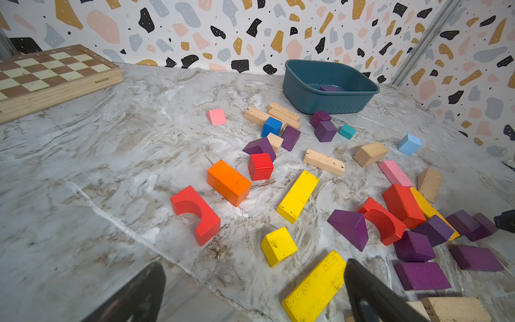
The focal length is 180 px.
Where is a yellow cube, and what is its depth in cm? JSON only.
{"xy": [278, 244], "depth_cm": 19.7}
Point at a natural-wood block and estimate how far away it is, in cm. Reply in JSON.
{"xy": [328, 163], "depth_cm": 32.1}
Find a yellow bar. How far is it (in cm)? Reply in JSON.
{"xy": [308, 299], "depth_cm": 18.3}
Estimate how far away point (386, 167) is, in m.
0.352
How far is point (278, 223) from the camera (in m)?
0.244
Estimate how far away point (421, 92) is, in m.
0.697
